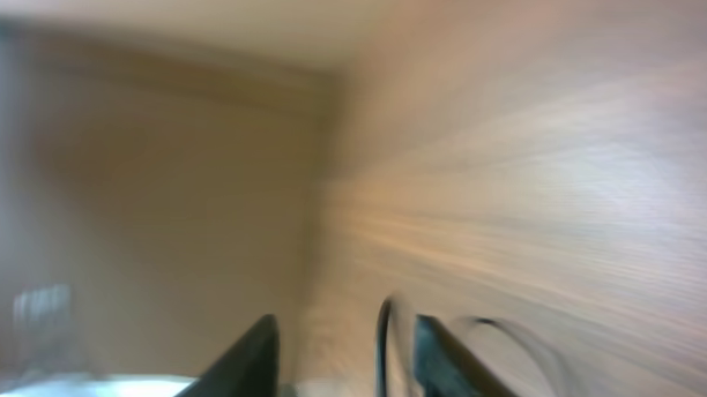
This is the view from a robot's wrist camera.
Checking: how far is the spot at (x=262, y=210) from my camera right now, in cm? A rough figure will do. 91 cm
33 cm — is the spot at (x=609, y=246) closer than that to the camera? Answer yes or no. yes
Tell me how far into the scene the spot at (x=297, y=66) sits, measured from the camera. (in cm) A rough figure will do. 90 cm
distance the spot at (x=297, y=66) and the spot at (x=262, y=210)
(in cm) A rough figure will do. 36 cm
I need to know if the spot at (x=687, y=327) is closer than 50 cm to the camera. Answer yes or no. yes
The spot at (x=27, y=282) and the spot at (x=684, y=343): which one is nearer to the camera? the spot at (x=684, y=343)
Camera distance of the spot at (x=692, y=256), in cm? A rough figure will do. 18 cm
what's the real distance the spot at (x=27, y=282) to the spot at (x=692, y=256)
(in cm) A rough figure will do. 108 cm
